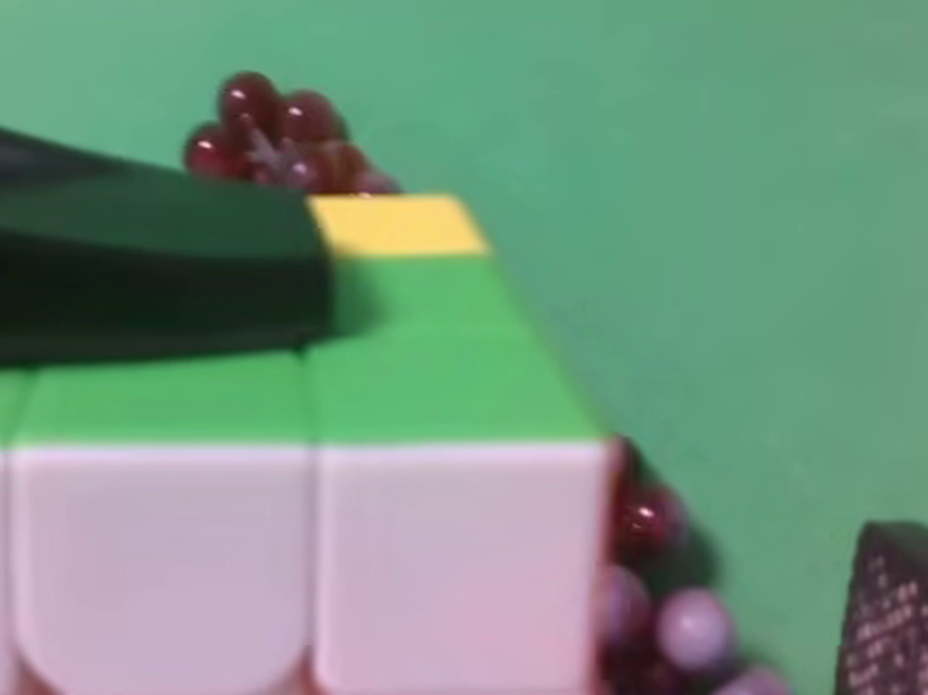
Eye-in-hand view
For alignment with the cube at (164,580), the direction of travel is left.
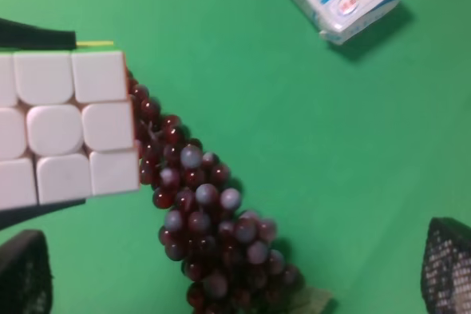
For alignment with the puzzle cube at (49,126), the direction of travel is left.
